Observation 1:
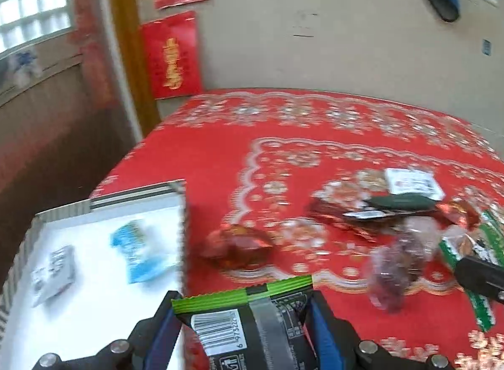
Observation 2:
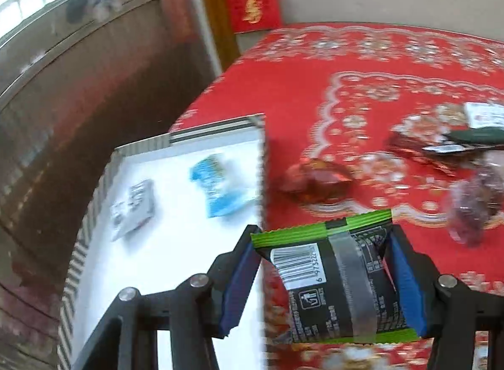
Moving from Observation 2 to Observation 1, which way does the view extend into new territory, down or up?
Up
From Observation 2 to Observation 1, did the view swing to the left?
No
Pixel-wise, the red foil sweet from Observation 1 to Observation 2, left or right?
Right
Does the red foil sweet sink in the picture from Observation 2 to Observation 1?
Yes
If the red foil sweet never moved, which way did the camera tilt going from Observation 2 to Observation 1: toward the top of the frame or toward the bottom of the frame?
Toward the top of the frame
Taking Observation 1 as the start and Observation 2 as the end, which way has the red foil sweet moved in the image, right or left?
Right
